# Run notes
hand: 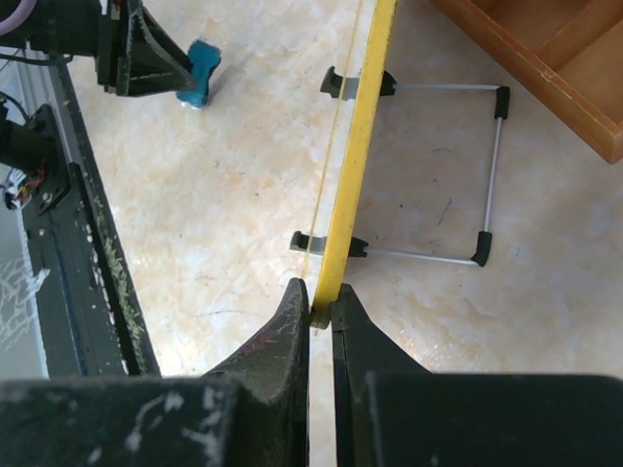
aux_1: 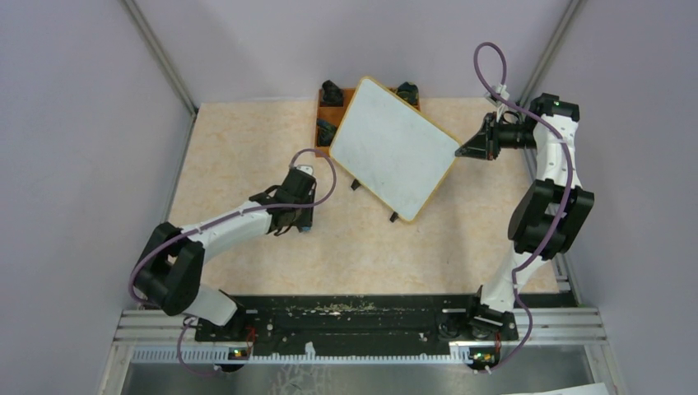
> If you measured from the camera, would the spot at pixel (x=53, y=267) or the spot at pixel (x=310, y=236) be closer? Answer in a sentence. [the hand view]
Between the spot at pixel (x=53, y=267) and the spot at pixel (x=310, y=236), the one more in the foreground is the spot at pixel (x=310, y=236).
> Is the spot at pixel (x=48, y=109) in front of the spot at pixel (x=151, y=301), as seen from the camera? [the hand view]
Nope.
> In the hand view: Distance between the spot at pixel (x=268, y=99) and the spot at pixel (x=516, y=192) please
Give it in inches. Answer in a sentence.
The real-world distance between the spot at pixel (x=268, y=99) and the spot at pixel (x=516, y=192) is approximately 11.4 in.
